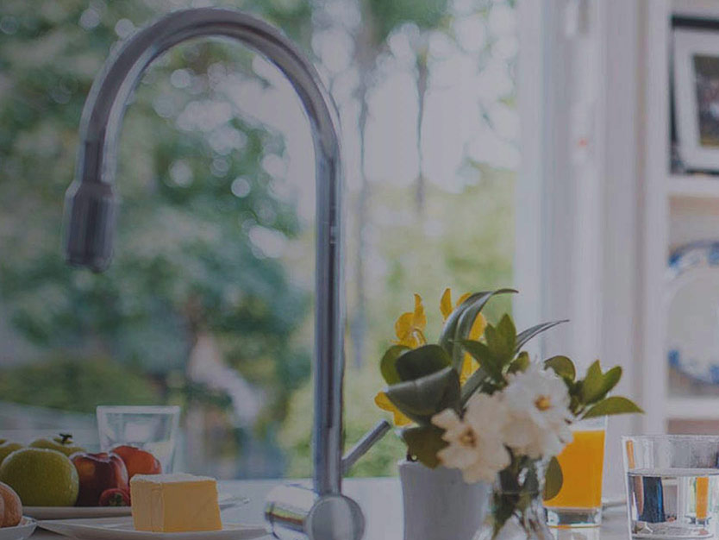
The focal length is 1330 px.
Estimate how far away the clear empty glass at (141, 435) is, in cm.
132.1
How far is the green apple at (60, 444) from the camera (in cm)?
125.0
